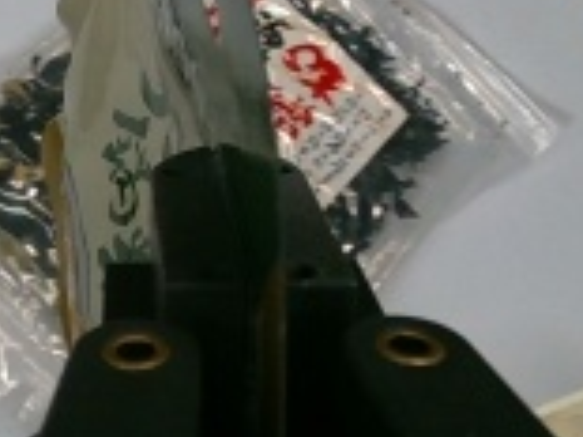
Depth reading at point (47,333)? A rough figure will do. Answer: Roughly 29 centimeters.
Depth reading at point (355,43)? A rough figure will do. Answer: Roughly 37 centimeters.
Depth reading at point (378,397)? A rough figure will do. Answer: Roughly 7 centimeters.
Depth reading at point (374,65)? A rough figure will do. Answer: Roughly 37 centimeters.
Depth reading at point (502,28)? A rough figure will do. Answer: Roughly 42 centimeters.
